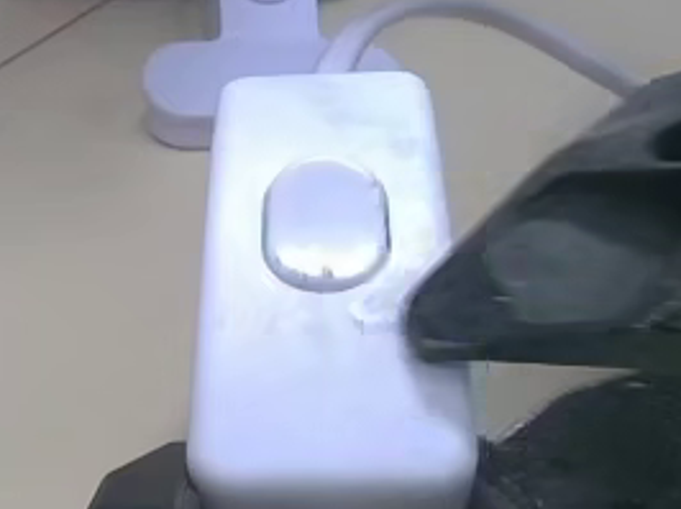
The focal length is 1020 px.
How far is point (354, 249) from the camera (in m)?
0.096
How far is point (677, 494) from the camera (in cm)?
13.0
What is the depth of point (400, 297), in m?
0.093
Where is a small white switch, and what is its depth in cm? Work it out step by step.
Pixel: (323, 208)
Endpoints: (264, 226), (387, 226)
Span in the image = 387 - 264 = 123 px
Actual span: about 1.2 cm
Distance from the camera = focal length * actual span / span in the image = 1020 * 1.2 / 123 = 10.0 cm
